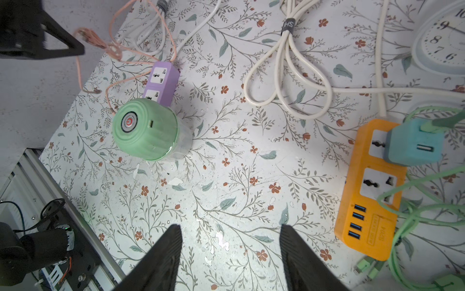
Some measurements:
Moving sideways, through which edge could the plugged adapter located at (412,144) leave the frame only after the longer trip: right or left? -> Left
If the gripper must move away from the plugged adapter located at (412,144), should it shift left or right in this view? -> Left
